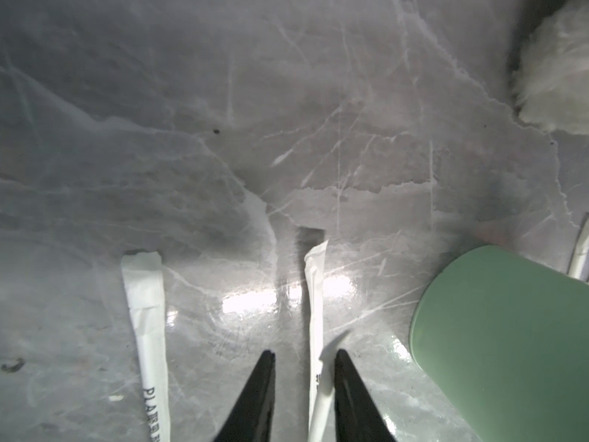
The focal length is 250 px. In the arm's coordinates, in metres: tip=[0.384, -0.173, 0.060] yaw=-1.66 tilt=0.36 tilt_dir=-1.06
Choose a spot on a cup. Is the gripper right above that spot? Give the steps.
Cup: at (533, 346)
Where the gripper would land: (285, 300)
Gap right in the picture: about 0.103 m
Gap up in the picture: about -0.007 m
Picture right, in the arm's axes = (cos(yaw), sin(yaw)) = (cos(-1.66), sin(-1.66)) = (-0.089, -0.996)
Picture up, in the arm's axes = (-sin(yaw), cos(yaw)) = (0.996, -0.089)
Move = gap right * picture right + gap up * picture up = 0.103 * (-0.089, -0.996) + (-0.007) * (0.996, -0.089) = (-0.016, -0.102) m
New position = tip + move = (0.384, -0.173) + (-0.016, -0.102) = (0.368, -0.275) m
Distance to move = sqrt((-0.016)^2 + (-0.102)^2) = 0.103 m
Lined up (within 0.02 m)? 0.103 >= 0.02, so no
